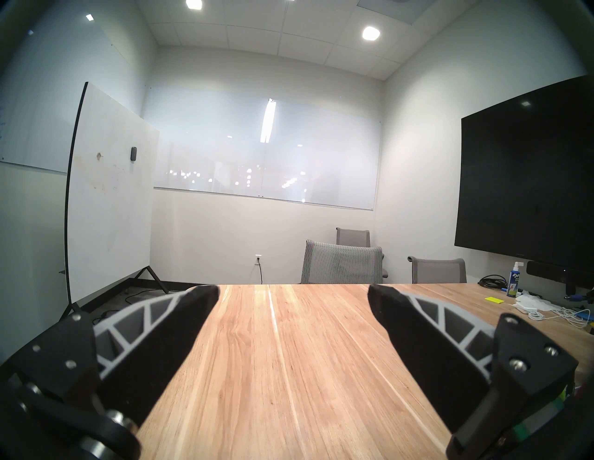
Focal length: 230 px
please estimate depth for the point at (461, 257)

about 64.5 in

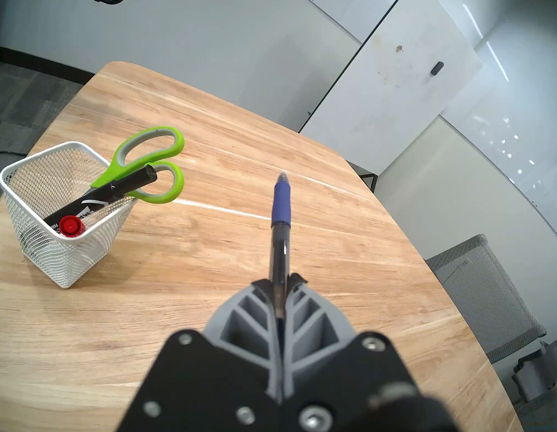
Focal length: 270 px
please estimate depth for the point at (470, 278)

about 37.7 in

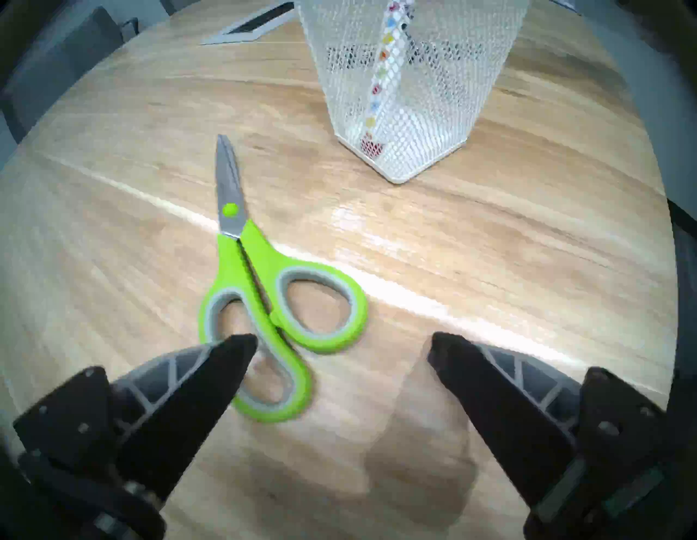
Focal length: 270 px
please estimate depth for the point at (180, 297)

about 5.5 in

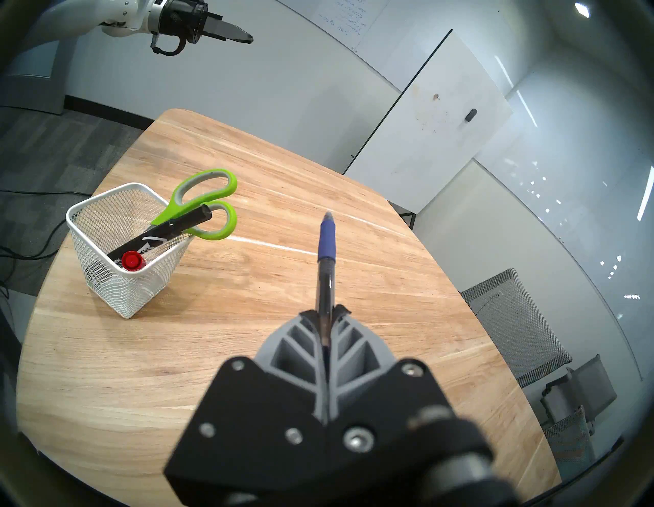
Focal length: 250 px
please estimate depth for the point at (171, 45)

about 54.4 in

